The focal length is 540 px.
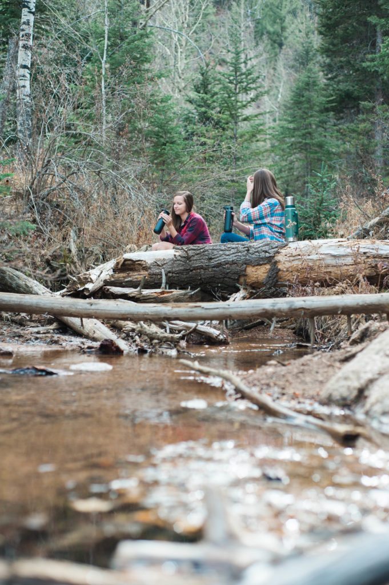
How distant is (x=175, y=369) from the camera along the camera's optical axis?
4406 millimetres

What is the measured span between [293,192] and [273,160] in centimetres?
579

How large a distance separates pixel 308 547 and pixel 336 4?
22.5 meters

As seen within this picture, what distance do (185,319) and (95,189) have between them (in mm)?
4899

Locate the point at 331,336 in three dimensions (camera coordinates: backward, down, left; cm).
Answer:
(-605, 49, -154)

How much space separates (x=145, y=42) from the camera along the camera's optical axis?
1522 cm

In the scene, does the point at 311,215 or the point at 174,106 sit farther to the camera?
the point at 174,106

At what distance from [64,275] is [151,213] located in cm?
222

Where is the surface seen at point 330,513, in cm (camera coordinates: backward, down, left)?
(-172, 71, -43)

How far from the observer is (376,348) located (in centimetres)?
341

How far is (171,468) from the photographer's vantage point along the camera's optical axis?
2.11m

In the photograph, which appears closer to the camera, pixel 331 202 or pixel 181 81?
pixel 331 202

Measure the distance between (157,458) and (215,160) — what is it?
1552cm

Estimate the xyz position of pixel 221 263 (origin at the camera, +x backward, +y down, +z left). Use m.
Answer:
(-6.78, -0.37, -0.34)

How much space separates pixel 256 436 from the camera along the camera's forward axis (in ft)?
8.39

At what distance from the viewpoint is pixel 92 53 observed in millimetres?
15125

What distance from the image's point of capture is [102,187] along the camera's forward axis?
9.48m

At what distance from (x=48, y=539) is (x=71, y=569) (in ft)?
0.61

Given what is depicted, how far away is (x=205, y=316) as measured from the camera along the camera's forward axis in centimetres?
465

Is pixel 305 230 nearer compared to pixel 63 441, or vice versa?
pixel 63 441

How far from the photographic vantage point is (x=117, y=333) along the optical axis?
6.27 meters

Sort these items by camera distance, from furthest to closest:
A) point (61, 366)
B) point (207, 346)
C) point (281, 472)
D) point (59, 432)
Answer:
1. point (207, 346)
2. point (61, 366)
3. point (59, 432)
4. point (281, 472)

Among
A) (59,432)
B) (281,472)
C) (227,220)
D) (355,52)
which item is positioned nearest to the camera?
(281,472)
